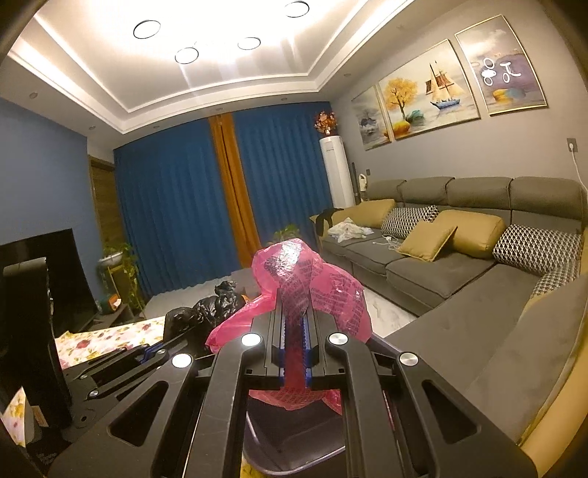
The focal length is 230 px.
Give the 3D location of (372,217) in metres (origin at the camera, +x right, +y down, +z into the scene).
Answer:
(0.934, -0.268, 2.530)

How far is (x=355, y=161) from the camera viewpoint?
3.341 meters

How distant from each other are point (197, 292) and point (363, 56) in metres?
3.744

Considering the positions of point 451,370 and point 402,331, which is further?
point 402,331

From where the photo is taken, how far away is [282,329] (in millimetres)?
89

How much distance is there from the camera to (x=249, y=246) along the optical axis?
11.007 ft

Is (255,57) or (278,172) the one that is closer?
(255,57)

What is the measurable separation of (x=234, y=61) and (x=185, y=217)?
7.417 ft

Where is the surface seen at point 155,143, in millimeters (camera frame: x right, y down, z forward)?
(-2111, -1497, 2802)

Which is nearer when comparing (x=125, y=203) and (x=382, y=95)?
(x=382, y=95)

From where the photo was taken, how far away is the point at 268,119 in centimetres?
321.4

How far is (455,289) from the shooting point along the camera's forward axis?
1.009 m

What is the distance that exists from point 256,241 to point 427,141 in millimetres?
2651

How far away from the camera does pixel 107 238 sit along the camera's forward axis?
225.7 centimetres

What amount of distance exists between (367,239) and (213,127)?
8.968 feet

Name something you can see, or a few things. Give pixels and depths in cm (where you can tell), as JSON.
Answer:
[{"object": "crumpled pink plastic bag", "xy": [305, 283], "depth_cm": 11.7}, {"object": "bin", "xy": [294, 438]}, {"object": "black bag", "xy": [217, 305], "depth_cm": 19.2}, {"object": "grey sofa", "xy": [459, 265], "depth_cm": 116.7}]

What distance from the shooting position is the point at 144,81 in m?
1.673

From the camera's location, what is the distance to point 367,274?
6.281 ft
